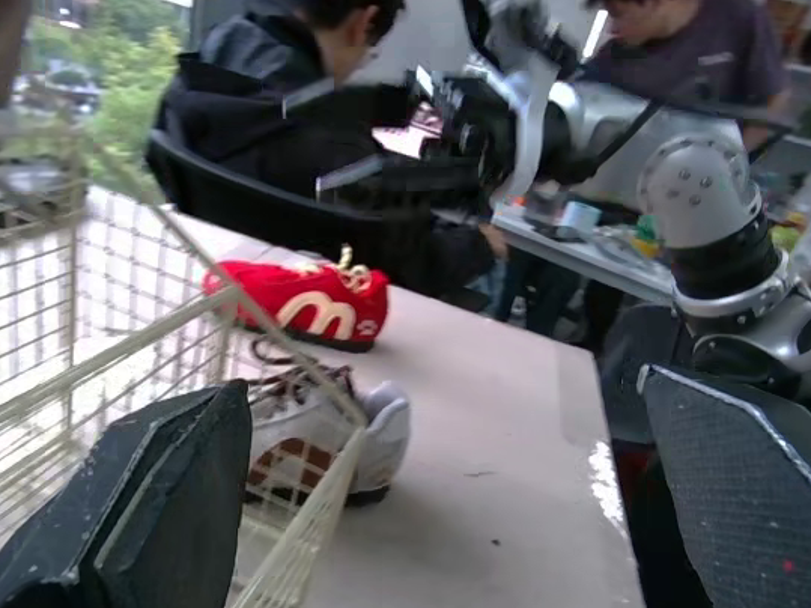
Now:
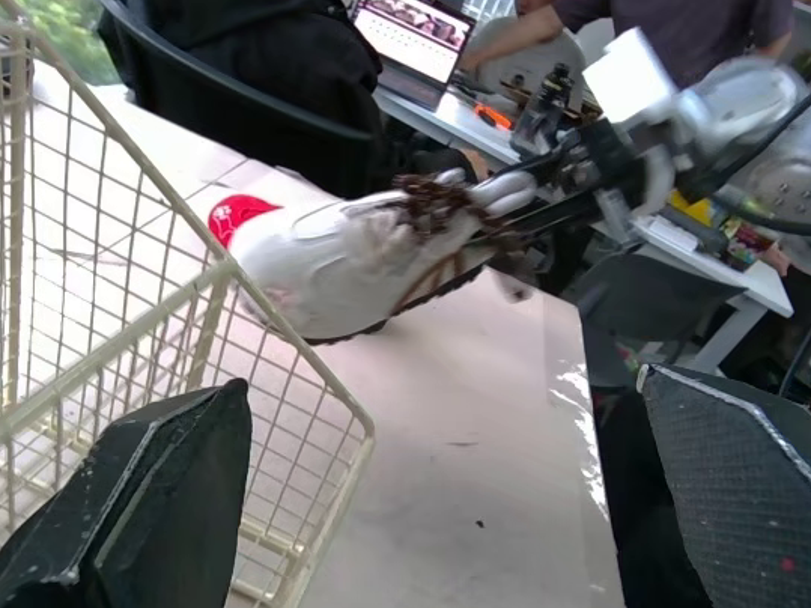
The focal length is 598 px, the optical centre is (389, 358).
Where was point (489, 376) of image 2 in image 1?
[503, 416]
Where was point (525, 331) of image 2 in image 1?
[540, 375]
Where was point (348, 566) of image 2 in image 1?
[364, 578]
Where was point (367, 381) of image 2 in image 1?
hidden
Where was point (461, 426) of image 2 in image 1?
[475, 459]
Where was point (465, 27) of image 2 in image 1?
hidden
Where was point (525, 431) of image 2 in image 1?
[540, 461]
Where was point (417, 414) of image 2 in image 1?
[432, 449]
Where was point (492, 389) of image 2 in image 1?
[507, 426]
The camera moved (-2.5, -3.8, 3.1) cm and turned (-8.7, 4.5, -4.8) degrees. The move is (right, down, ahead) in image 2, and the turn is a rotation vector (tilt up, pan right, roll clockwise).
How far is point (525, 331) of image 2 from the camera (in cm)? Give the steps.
Same point in image 1: (540, 375)
Lens distortion: small
With the camera's turn undone = (540, 375) rotated by (8.7, -4.5, 4.8) degrees = (493, 295)
Shift in y = 295 - 331 = -36 px
Pixels from centre = 295 - 358 = -63 px
Depth = (focal length * move down - pixels from centre * move ahead) / shift = (598 * (-3.8) - (-63) * 3.1) / (-36) = (-2272.4 - (-195.3)) / (-36) = -2077.1 / (-36) = 57.7 cm
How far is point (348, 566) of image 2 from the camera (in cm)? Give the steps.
Same point in image 1: (364, 578)
Lens distortion: small
With the camera's turn undone = (364, 578) rotated by (8.7, -4.5, 4.8) degrees = (305, 476)
Shift in y = 476 - 566 = -90 px
Pixels from centre = 476 - 358 = 118 px
Depth = (focal length * move down - pixels from centre * move ahead) / shift = (598 * (-3.8) - 118 * 3.1) / (-90) = (-2272.4 - 365.8) / (-90) = -2638.2 / (-90) = 29.3 cm
